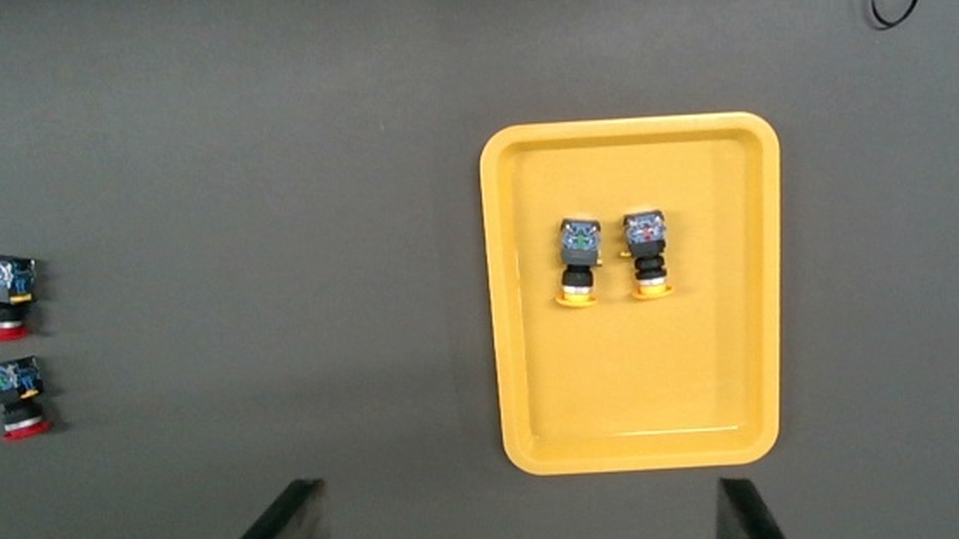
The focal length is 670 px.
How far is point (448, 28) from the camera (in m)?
0.596
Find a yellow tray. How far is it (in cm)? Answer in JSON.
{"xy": [623, 381], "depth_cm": 65.9}
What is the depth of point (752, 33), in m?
0.593
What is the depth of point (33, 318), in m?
0.654
